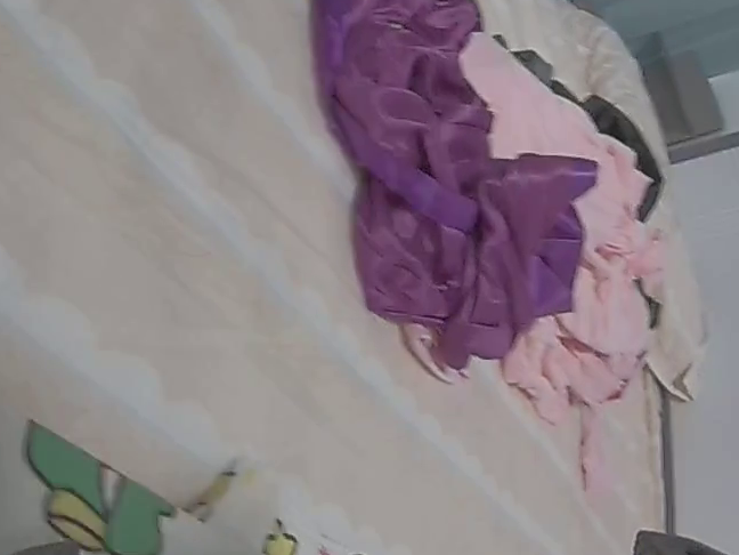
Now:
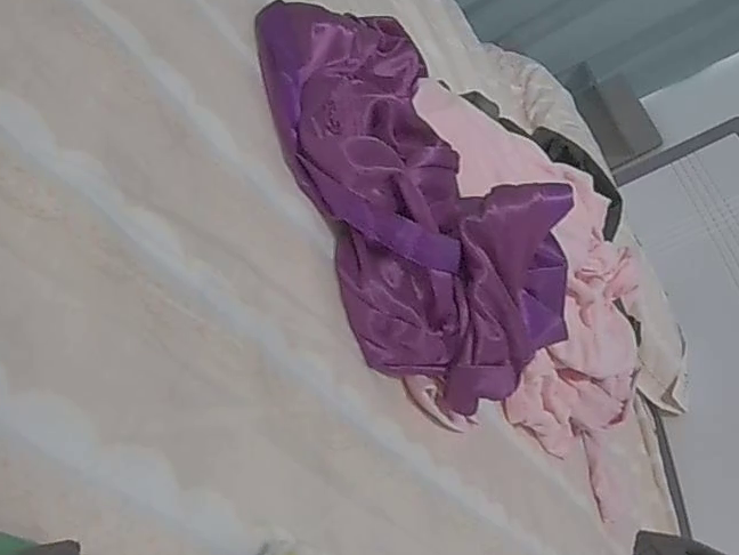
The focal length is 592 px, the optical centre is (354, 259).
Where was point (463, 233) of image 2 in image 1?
[481, 195]
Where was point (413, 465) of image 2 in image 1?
[395, 407]
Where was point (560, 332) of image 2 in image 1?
[567, 303]
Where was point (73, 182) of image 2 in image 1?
[105, 109]
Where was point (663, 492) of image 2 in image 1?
[656, 474]
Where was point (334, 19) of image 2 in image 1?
out of view
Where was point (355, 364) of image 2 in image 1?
[354, 306]
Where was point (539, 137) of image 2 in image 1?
[590, 105]
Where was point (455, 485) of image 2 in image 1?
[435, 433]
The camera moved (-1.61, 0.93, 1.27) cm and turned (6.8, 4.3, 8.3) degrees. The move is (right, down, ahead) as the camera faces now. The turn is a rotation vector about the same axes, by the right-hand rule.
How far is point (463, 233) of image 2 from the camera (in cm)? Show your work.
In image 1: (481, 195)
Lens distortion: small
Without the rotation = (481, 195) rotated by (-6.8, -4.3, -8.3) degrees = (429, 252)
Shift in x = 429 − 463 = -34 px
Pixels from centre = 429 − 354 = 75 px
Depth = (focal length × move right − pixels from centre × move ahead) ÷ shift = (592 × (-1.61) − 75 × 1.27) ÷ (-34) = (-953.12 − 95.25) ÷ (-34) = -1048.37 ÷ (-34) = 30.8 cm
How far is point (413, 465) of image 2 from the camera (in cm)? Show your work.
In image 1: (395, 407)
Lens distortion: small
Without the rotation = (395, 407) rotated by (-6.8, -4.3, -8.3) degrees = (378, 479)
Shift in x = 378 − 413 = -35 px
Pixels from centre = 378 − 354 = 24 px
Depth = (focal length × move right − pixels from centre × move ahead) ÷ shift = (592 × (-1.61) − 24 × 1.27) ÷ (-35) = (-953.12 − 30.48) ÷ (-35) = -983.6 ÷ (-35) = 28.1 cm
